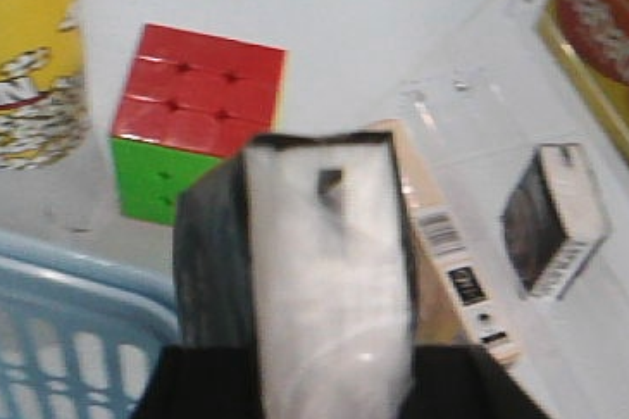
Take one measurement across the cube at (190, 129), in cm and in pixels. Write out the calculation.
True size ~ 12.0 cm
Edges: (171, 224), (211, 35)
Size in pixels = sqrt((211 - 171)**2 + (224 - 35)**2) = 193 px
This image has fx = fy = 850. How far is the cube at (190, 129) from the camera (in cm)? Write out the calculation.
Distance from the camera = focal length * true size / size in pixels = 850 * 12.0 / 193 = 52.8 cm
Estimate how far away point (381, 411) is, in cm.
9.7
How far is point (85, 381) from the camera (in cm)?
37.3
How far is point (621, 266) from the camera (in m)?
0.568
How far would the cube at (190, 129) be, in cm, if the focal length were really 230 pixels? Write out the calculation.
Distance from the camera = focal length * true size / size in pixels = 230 * 12.0 / 193 = 14.3 cm
